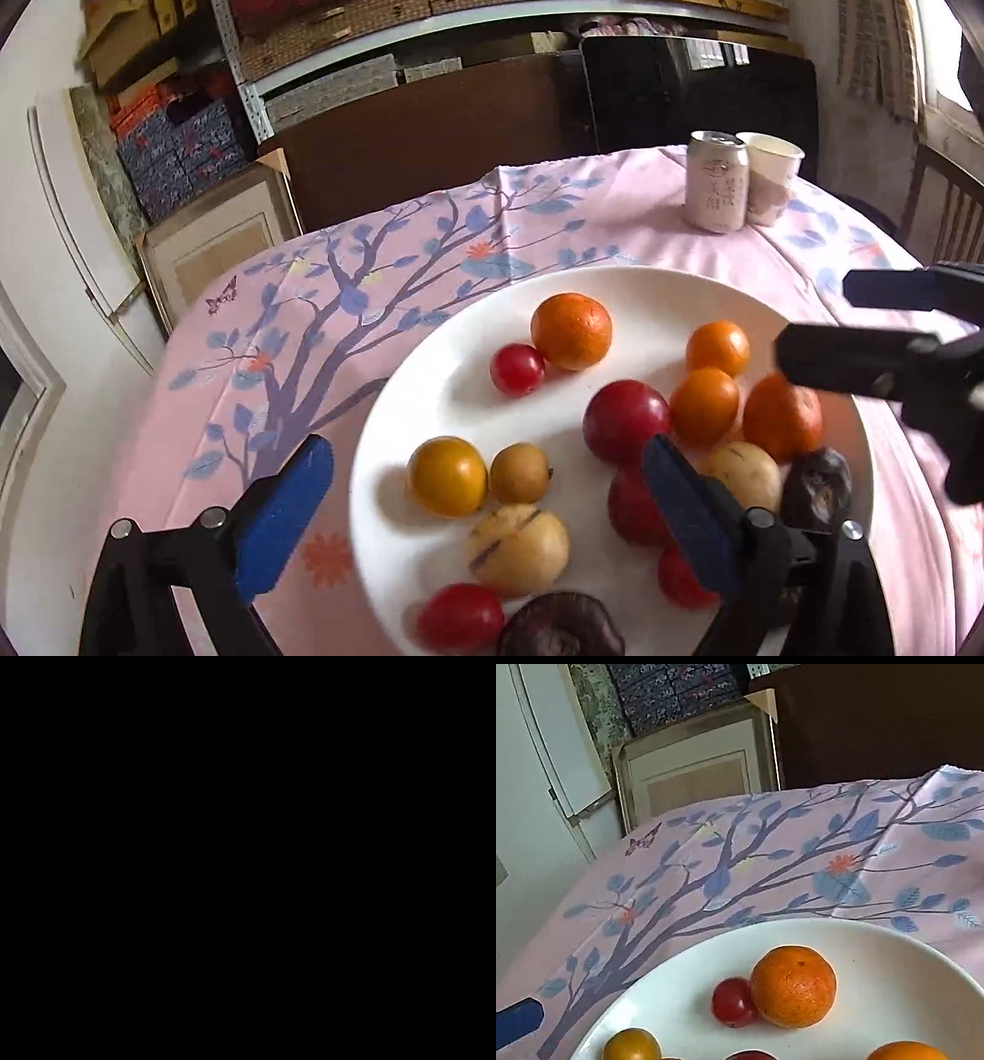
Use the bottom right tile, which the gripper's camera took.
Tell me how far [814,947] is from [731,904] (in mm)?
144

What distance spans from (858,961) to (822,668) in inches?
38.69

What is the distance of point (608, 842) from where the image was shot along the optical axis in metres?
1.56

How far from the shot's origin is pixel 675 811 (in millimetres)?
678

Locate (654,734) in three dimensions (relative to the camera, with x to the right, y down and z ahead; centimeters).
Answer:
(-29.7, -42.9, 135.5)

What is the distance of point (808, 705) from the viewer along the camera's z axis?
3.550 ft

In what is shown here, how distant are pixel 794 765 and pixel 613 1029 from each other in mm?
1018

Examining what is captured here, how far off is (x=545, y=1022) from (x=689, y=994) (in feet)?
0.60

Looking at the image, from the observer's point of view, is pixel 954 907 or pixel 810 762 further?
pixel 810 762

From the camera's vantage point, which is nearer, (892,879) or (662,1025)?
(662,1025)

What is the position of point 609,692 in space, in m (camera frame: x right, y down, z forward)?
(-0.532, -0.668, 1.503)

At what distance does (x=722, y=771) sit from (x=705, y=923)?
931 millimetres

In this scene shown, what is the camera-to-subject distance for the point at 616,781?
5.122ft

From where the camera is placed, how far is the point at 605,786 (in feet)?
5.04

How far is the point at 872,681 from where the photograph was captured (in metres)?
0.96

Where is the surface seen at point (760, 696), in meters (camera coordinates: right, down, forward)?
(0.031, -0.455, 1.103)

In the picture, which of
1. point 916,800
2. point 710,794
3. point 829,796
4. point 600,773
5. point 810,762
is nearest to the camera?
point 916,800

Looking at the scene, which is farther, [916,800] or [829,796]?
[829,796]

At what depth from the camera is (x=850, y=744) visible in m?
1.06

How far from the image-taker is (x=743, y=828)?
0.51 meters

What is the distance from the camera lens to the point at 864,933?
0.765ft

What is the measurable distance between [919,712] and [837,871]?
75.7 centimetres

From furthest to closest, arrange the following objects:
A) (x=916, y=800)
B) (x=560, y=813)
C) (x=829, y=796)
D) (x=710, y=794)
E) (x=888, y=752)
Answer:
(x=560, y=813)
(x=710, y=794)
(x=888, y=752)
(x=829, y=796)
(x=916, y=800)
